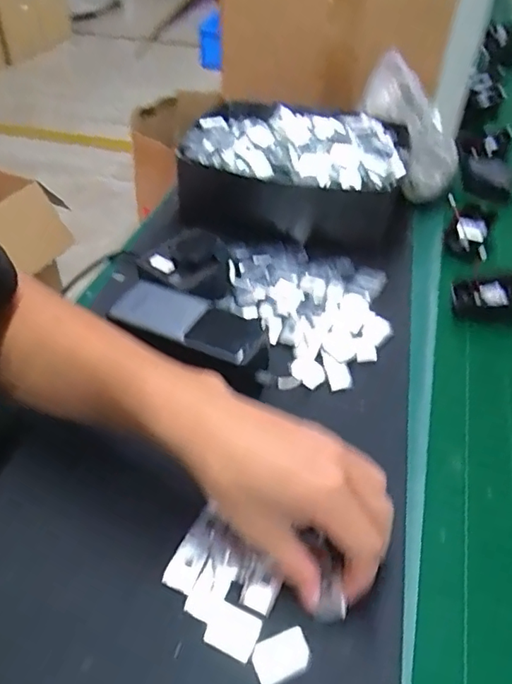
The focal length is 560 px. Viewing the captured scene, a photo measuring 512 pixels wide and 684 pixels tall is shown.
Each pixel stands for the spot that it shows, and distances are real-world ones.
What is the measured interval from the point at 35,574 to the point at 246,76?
41.27 inches

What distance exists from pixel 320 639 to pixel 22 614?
6.75 inches

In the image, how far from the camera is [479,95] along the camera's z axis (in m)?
1.08

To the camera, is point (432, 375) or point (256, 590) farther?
point (432, 375)

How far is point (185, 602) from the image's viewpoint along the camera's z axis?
0.33 m

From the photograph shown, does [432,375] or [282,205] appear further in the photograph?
[282,205]

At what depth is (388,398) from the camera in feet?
1.51

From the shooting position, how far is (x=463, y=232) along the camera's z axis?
655 millimetres

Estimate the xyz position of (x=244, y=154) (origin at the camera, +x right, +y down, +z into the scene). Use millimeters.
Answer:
(-12, -206, 610)

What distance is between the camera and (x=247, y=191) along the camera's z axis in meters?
0.60

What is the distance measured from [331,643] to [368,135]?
1.760ft

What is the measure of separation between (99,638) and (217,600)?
2.75 inches

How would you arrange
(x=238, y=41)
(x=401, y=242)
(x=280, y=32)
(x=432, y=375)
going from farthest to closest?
1. (x=238, y=41)
2. (x=280, y=32)
3. (x=401, y=242)
4. (x=432, y=375)

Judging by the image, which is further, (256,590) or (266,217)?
(266,217)

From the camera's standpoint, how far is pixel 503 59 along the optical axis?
1241mm

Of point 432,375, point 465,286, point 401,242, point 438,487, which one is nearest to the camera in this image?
point 438,487

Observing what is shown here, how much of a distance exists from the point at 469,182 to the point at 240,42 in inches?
23.94

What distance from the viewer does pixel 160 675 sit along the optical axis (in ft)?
1.01

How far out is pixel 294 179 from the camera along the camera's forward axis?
1.917 feet

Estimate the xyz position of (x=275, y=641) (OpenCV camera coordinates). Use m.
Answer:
(0.011, 0.167, 0.310)

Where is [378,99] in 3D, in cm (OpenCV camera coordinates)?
(16.1, -31.9, 73.1)

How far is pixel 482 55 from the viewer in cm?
131.4

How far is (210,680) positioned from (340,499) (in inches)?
4.82
